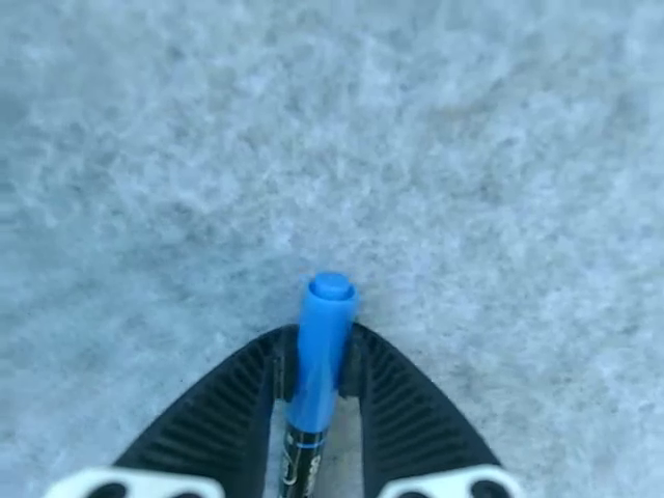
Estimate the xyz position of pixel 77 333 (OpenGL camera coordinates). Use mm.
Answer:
(-67, -21, -119)

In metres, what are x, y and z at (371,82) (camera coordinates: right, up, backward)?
(0.006, 0.033, -0.092)

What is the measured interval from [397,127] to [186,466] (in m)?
0.07

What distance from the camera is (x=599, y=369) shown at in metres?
0.12

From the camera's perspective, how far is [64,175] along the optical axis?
0.331ft

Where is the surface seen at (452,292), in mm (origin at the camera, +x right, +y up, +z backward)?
(26, -10, -113)

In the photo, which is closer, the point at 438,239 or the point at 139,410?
the point at 438,239

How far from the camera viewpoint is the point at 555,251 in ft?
0.36

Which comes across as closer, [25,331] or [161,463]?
[161,463]

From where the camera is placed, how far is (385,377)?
101 mm

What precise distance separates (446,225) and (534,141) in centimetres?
2.5

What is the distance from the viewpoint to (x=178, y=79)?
3.63 inches

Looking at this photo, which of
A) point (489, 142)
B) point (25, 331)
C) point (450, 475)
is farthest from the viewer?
point (25, 331)

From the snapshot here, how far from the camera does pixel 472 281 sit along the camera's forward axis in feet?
0.37

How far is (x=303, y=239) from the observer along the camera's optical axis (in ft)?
0.35

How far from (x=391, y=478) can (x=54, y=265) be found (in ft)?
0.29

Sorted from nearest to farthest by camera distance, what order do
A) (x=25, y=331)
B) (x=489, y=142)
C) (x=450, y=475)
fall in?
(x=450, y=475), (x=489, y=142), (x=25, y=331)

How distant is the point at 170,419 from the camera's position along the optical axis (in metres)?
0.09

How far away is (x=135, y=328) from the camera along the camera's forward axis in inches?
4.64

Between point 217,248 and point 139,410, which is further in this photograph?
point 139,410

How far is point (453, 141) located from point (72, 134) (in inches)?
3.11

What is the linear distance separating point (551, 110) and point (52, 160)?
4.09 inches

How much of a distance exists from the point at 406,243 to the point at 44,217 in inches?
3.21
